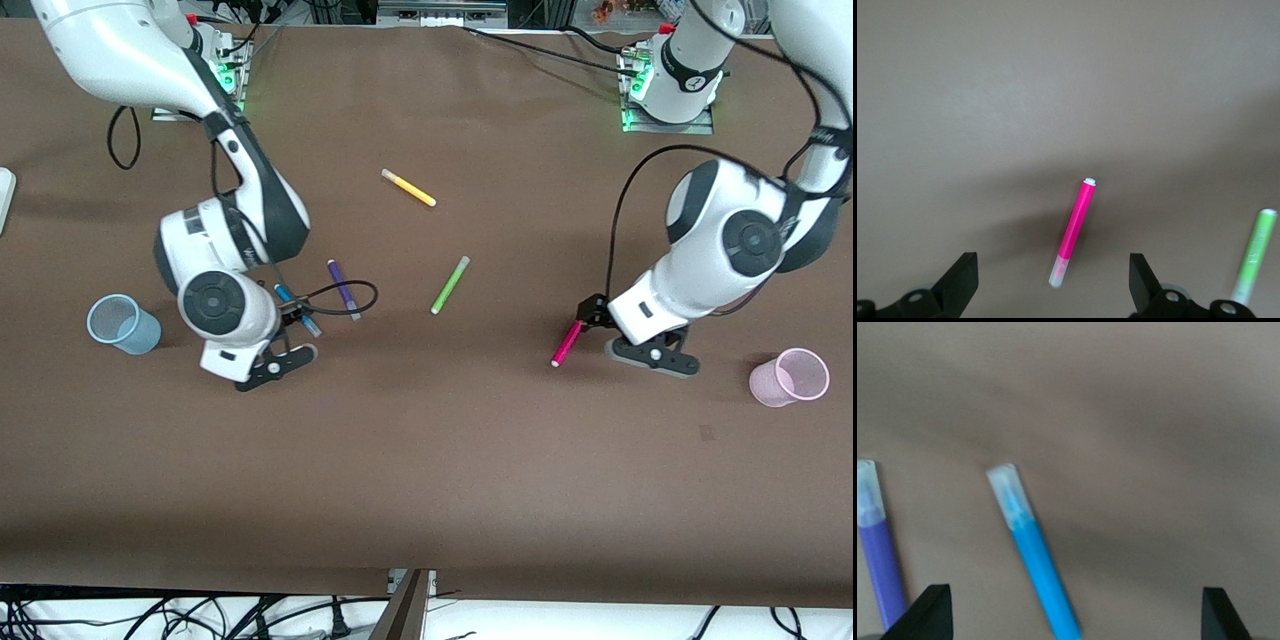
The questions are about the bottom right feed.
How far should you strafe to line up with the blue marker seen at (1037, 562)?
a. 3 cm right b. 3 cm left
Answer: b
Approach-axis distance from fingertips to the blue marker seen at (1037, 562), please.
a. 5 cm b. 8 cm c. 3 cm
Answer: b
